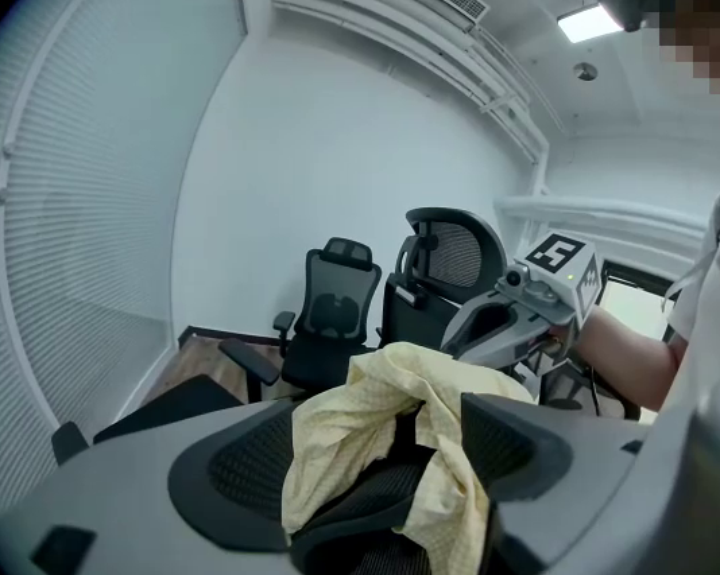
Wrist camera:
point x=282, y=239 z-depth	150 cm.
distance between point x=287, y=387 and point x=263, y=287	78 cm.
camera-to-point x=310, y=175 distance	142 cm.
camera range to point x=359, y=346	135 cm.
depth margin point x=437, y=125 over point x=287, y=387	33 cm.
